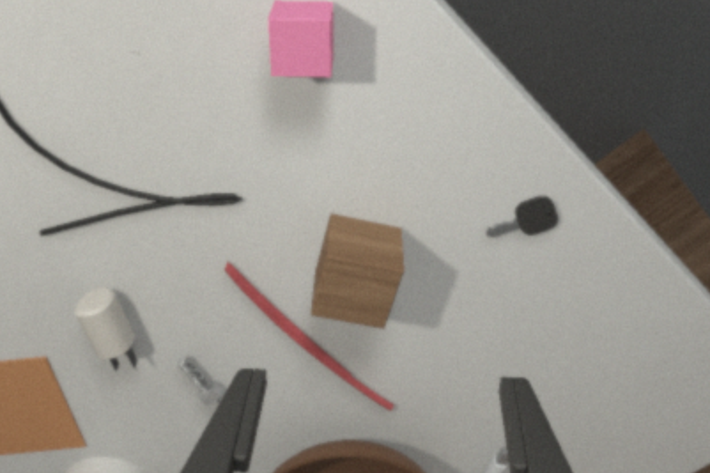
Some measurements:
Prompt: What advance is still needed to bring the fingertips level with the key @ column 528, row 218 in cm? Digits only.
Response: 27.8

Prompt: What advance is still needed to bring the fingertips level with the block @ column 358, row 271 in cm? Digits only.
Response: 23.2

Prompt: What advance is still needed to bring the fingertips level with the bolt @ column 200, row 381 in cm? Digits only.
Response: 26.1

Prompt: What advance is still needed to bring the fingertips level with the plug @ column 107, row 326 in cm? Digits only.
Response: 24.6

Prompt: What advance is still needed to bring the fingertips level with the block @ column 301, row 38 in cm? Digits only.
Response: 24.8

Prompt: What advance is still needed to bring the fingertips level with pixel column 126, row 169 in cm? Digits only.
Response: 27.3

